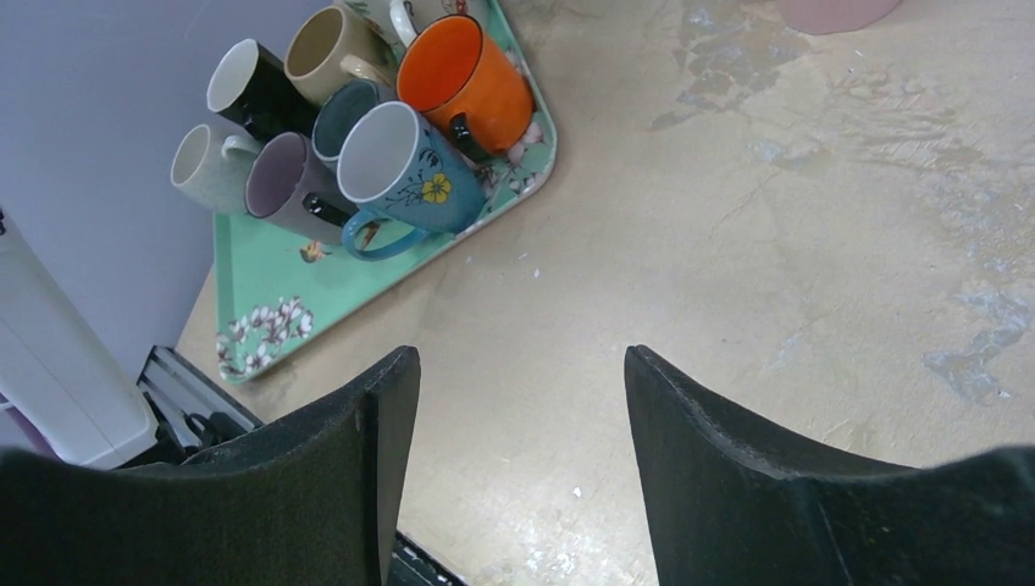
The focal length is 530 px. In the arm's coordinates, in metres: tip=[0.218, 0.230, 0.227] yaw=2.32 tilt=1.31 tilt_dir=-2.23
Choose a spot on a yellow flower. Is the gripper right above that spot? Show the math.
Yellow flower: pixel (436, 188)
Going straight down, the gripper lands at: (708, 434)
Offset right in the image ≈ -0.157 m
Offset up in the image ≈ 0.180 m
Image right, in the arm's axes = (cos(yaw), sin(yaw)) = (cos(2.32), sin(2.32)) = (-0.681, 0.732)
Image up, in the arm's axes = (-sin(yaw), cos(yaw)) = (-0.732, -0.681)
Move = offset right · image right + offset up · image up = -0.157 · (-0.681, 0.732) + 0.180 · (-0.732, -0.681) = (-0.025, -0.238) m
Goal = tip + move = (0.218, 0.230) + (-0.025, -0.238) = (0.193, -0.008) m
Length of the move = √((-0.025)² + (-0.238)²) = 0.239 m
Lined up (within 0.02 m)? 0.239 ≥ 0.02, so no
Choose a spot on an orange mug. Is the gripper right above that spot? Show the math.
Orange mug: pixel (461, 84)
Going straight down, the gripper lands at: (708, 434)
Offset right in the image ≈ -0.141 m
Offset up in the image ≈ 0.273 m
Image right, in the arm's axes = (cos(yaw), sin(yaw)) = (cos(2.32), sin(2.32)) = (-0.681, 0.732)
Image up, in the arm's axes = (-sin(yaw), cos(yaw)) = (-0.732, -0.681)
Move = offset right · image right + offset up · image up = -0.141 · (-0.681, 0.732) + 0.273 · (-0.732, -0.681) = (-0.104, -0.289) m
Goal = tip + move = (0.218, 0.230) + (-0.104, -0.289) = (0.114, -0.059) m
Length of the move = √((-0.104)² + (-0.289)²) = 0.307 m
Lined up (within 0.02 m)? 0.307 ≥ 0.02, so no
